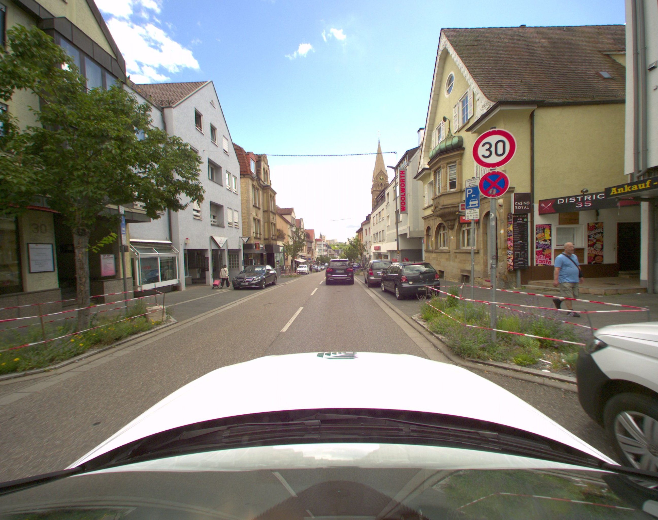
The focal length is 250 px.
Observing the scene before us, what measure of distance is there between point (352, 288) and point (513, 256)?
765 centimetres

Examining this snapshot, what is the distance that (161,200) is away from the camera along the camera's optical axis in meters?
6.54

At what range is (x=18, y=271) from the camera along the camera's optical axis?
7235 millimetres

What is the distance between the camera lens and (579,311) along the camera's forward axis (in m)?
3.12

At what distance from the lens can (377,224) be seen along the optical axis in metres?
38.4

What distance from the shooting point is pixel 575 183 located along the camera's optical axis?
10.0 meters

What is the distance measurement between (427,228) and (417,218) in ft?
12.2

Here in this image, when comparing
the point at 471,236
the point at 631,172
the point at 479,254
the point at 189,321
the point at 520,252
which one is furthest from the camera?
the point at 471,236

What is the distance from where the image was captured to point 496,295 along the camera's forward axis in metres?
8.93

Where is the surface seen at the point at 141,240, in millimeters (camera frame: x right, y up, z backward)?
(-9278, 864, -11875)

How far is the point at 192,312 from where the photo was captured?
8.11 meters

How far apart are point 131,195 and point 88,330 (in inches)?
115

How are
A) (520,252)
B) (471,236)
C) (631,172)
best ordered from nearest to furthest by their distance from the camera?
(631,172), (520,252), (471,236)

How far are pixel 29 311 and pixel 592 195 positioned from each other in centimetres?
1859

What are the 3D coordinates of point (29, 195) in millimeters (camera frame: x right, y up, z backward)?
(-6160, 1263, -4982)

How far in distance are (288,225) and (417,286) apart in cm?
4099

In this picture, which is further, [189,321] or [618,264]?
[618,264]

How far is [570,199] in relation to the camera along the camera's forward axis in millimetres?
9277

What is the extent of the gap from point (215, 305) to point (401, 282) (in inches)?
284

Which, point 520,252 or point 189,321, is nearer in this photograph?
point 189,321

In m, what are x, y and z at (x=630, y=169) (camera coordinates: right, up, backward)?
(9.40, 2.79, -7.80)

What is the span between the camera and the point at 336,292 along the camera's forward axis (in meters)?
12.2

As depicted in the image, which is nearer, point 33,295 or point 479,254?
point 33,295
